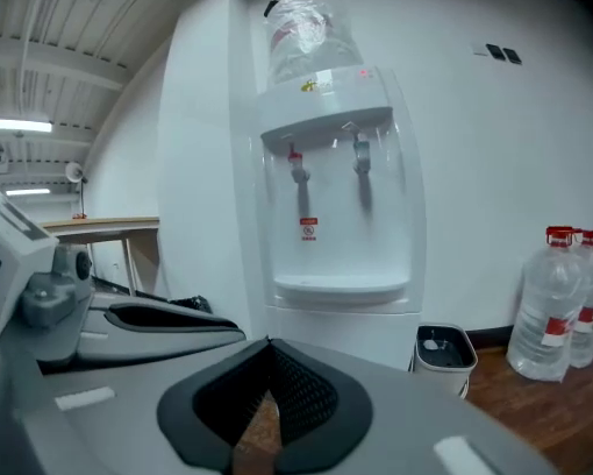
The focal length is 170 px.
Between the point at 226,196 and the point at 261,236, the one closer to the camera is the point at 261,236.
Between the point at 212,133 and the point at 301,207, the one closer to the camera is the point at 301,207.
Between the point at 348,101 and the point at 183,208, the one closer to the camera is the point at 348,101.
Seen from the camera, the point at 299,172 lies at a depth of 28.6cm.
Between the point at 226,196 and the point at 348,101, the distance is 44.9cm.
